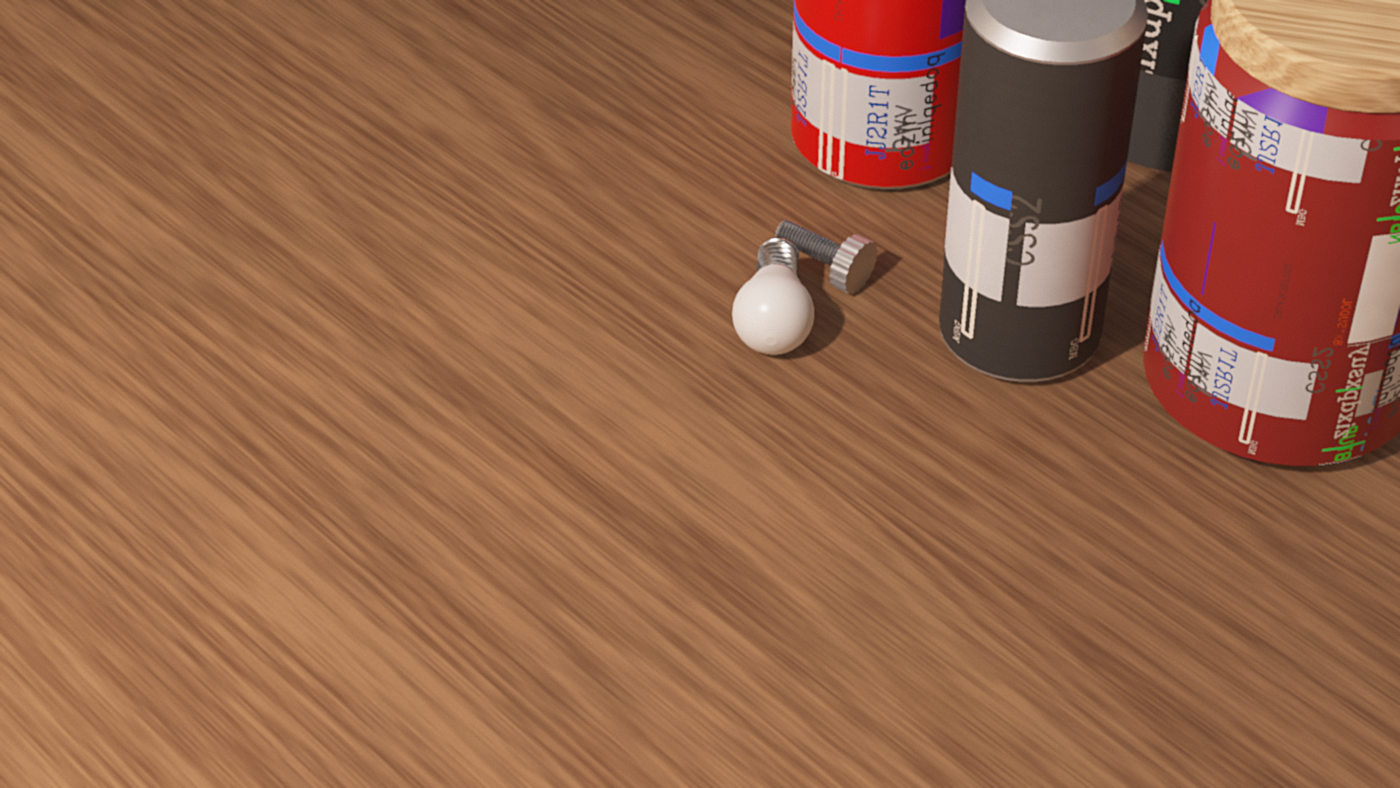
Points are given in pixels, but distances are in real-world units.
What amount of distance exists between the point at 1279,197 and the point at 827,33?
190mm

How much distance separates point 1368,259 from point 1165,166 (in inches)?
6.95

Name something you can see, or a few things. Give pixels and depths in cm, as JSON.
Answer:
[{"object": "bulb", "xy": [774, 301], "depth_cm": 80.4}, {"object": "can", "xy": [1037, 181], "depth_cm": 75.0}]

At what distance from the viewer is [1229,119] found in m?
0.709

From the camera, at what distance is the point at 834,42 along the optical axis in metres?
0.842

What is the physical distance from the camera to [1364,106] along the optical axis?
26.98 inches

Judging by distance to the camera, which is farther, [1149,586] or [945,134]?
[945,134]

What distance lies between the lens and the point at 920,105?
0.853 m

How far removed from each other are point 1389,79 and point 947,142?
217 mm

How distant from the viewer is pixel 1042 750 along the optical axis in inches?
27.76

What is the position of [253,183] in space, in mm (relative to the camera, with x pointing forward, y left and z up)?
(886, 157, 74)

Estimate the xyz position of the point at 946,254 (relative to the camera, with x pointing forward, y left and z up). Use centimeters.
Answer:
(80.1, -7.8, 4.4)

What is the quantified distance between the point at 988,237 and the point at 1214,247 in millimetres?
71

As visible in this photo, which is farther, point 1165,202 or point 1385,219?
point 1165,202

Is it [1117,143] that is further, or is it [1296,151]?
[1117,143]

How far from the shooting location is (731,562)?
75.6 centimetres

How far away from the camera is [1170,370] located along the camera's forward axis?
2.570ft

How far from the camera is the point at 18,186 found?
0.886 m
